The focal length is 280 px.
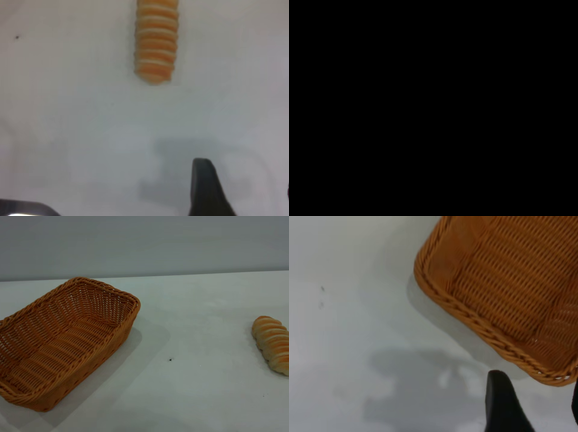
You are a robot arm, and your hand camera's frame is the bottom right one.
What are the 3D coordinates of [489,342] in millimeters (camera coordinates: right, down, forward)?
(50, 14, 262)

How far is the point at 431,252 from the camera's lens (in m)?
0.280

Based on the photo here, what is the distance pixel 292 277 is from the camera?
14.18 inches

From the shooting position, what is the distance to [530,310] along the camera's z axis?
359 mm

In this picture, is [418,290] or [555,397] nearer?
[555,397]

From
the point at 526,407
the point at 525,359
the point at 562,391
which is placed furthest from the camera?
the point at 526,407

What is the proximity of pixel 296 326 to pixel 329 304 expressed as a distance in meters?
0.048

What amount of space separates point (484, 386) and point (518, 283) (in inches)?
5.55

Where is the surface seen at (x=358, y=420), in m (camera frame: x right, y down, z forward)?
(-0.094, 0.112, 0.335)

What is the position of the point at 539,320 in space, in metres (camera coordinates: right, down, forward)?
(0.133, -0.008, 0.358)

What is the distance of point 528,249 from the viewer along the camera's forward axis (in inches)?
14.50

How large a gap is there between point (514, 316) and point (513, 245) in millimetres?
95

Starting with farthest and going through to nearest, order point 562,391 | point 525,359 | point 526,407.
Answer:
point 526,407, point 525,359, point 562,391

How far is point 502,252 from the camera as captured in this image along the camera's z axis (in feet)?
1.197

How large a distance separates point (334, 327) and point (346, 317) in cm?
2.0

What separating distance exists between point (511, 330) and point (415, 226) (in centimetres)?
19.0

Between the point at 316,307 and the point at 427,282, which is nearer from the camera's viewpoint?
the point at 427,282

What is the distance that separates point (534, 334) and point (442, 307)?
15.1 centimetres

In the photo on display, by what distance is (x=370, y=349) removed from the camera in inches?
13.74

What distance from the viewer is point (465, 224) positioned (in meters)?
0.322

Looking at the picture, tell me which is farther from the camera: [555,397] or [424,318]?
[424,318]

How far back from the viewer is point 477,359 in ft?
1.157

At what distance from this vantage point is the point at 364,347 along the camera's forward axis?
349mm
